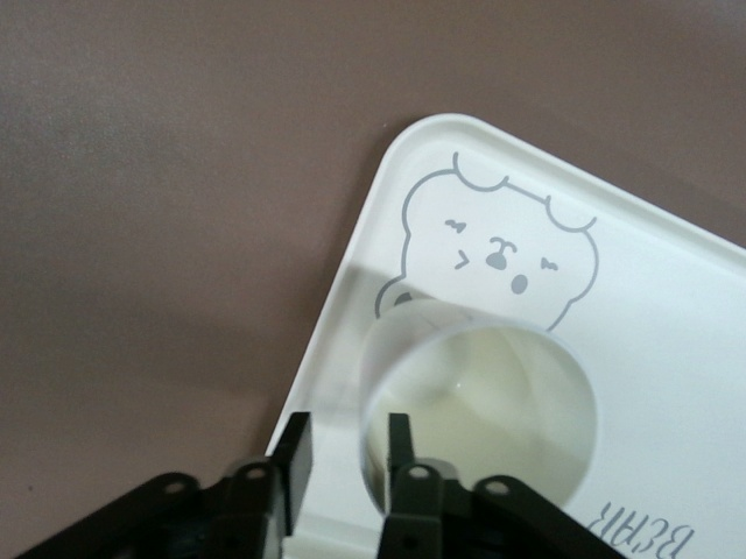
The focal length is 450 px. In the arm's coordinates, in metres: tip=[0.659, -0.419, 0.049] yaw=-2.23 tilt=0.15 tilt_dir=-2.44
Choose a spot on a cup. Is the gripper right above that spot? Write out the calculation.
Cup: pixel (488, 396)
Going straight down, the gripper lands at: (340, 408)
Offset right in the picture ≈ 0.069 m
Offset up in the picture ≈ 0.004 m
Picture right, in the arm's axes = (cos(yaw), sin(yaw)) = (cos(-2.23), sin(-2.23)) = (-0.612, -0.790)
Picture up, in the arm's axes = (-sin(yaw), cos(yaw)) = (0.790, -0.612)
Move = offset right × picture right + offset up × picture up = 0.069 × (-0.612, -0.790) + 0.004 × (0.790, -0.612) = (-0.039, -0.057) m
Target = tip + move = (0.659, -0.419) + (-0.039, -0.057) = (0.620, -0.476) m
Length of the move = √((-0.039)² + (-0.057)²) = 0.069 m
Lined up (within 0.02 m)? 0.069 ≥ 0.02, so no
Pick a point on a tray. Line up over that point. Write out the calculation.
Tray: pixel (653, 257)
Going straight down, the gripper lands at: (340, 408)
Offset right in the picture ≈ 0.156 m
Offset up in the picture ≈ 0.065 m
Picture right, in the arm's axes = (cos(yaw), sin(yaw)) = (cos(-2.23), sin(-2.23)) = (-0.612, -0.790)
Picture up, in the arm's axes = (-sin(yaw), cos(yaw)) = (0.790, -0.612)
Move = offset right × picture right + offset up × picture up = 0.156 × (-0.612, -0.790) + 0.065 × (0.790, -0.612) = (-0.044, -0.163) m
Target = tip + move = (0.659, -0.419) + (-0.044, -0.163) = (0.615, -0.582) m
Length of the move = √((-0.044)² + (-0.163)²) = 0.169 m
Lined up before the move (within 0.02 m)? 0.169 ≥ 0.02, so no
